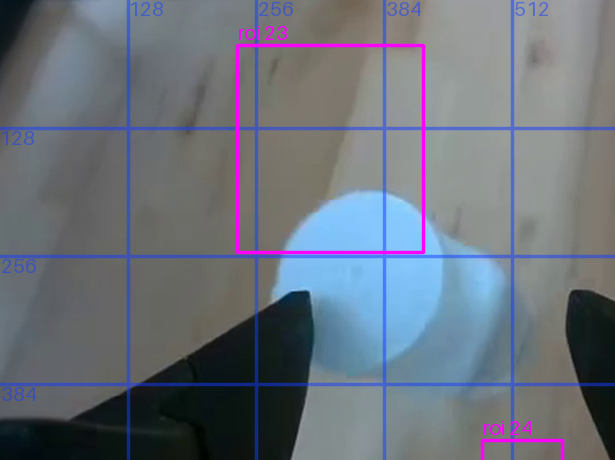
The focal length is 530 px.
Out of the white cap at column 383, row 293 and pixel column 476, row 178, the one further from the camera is pixel column 476, row 178.
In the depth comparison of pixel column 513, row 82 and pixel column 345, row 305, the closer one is pixel column 345, row 305.
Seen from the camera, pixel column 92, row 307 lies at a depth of 251 millimetres.
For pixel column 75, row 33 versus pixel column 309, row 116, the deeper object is pixel column 75, row 33.
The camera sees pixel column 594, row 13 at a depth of 200 millimetres.
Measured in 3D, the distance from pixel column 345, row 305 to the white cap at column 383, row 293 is 8 millimetres.
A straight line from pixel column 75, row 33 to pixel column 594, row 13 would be 278 millimetres long.
